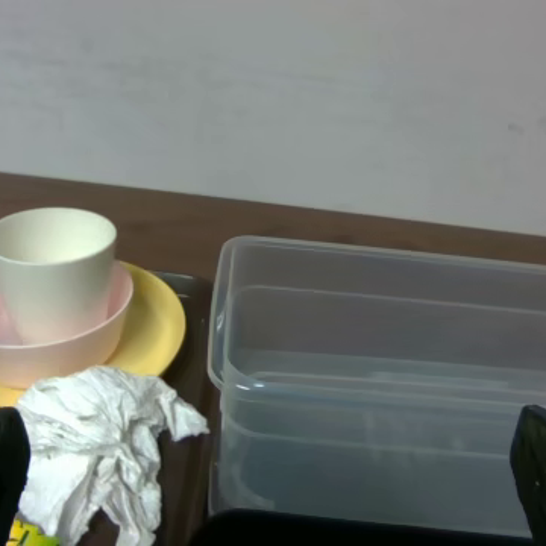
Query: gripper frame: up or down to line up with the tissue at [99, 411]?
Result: Down
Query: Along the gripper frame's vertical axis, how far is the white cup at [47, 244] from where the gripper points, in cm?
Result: Down 4.7 cm
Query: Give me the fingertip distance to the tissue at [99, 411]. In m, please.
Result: 0.185 m
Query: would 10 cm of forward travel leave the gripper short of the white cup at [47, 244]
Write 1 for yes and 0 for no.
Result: 1
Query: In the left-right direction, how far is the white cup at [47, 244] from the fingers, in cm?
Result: Left 14.1 cm
